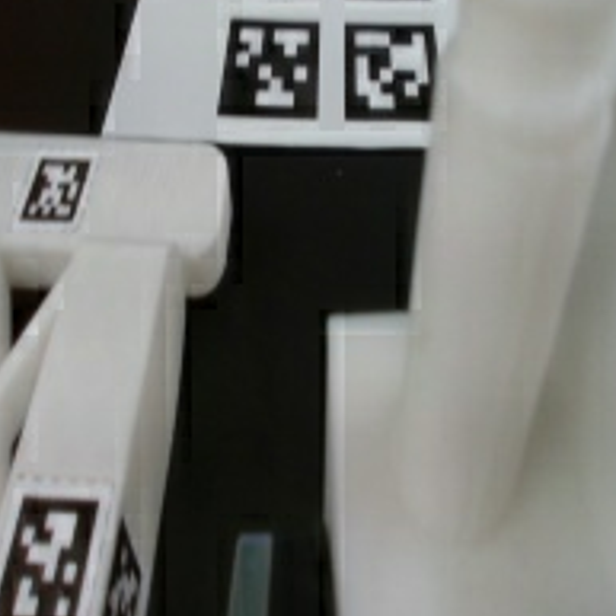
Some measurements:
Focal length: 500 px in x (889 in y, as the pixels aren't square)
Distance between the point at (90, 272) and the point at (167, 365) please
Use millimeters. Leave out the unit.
29
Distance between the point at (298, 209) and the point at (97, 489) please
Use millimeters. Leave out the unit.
110
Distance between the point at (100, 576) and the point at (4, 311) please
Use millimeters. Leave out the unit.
83
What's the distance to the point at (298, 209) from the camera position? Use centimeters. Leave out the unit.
21.8
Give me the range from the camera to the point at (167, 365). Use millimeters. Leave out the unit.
167
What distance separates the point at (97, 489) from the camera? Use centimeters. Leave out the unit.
13.4
